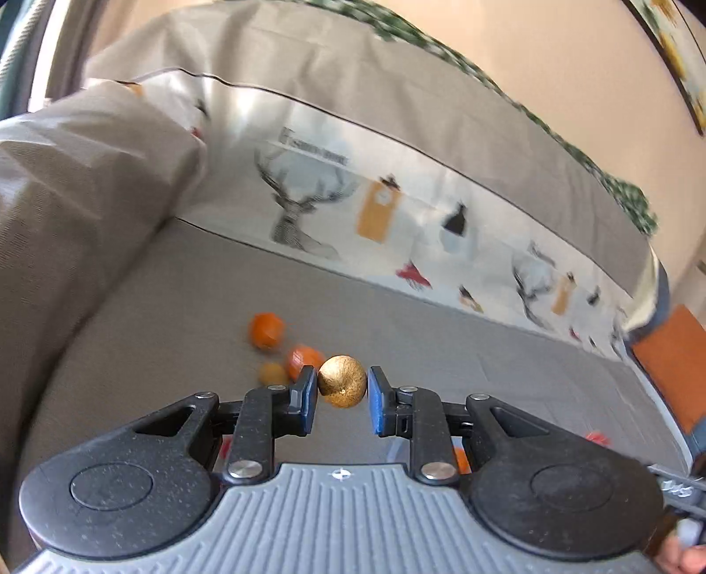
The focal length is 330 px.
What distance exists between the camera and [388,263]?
61.8 cm

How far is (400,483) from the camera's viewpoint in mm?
57

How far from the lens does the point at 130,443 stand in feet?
0.20

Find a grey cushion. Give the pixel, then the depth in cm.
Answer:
(75, 203), 17.7 cm

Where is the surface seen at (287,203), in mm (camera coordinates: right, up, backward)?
(-100, 161, -565)

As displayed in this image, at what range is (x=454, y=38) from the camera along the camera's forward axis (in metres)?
0.58

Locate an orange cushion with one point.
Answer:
(675, 357)

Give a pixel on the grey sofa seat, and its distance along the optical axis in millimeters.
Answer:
(185, 309), 327 millimeters

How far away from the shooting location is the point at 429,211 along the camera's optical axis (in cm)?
62.4

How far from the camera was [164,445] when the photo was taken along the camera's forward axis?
62 millimetres

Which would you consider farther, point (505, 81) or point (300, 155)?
point (505, 81)

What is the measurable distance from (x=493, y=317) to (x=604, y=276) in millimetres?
537

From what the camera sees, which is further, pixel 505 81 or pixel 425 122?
pixel 505 81

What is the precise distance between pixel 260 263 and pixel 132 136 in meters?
0.25

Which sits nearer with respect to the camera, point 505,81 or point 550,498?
point 550,498

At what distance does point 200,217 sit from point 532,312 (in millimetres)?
778

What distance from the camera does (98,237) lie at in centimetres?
21.0

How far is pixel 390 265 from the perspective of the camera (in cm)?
61.7

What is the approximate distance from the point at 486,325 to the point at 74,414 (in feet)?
2.15

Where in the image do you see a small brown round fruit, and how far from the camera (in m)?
(342, 386), 0.145 m

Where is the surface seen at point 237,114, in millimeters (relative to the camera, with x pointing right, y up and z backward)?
(-181, 306, -478)
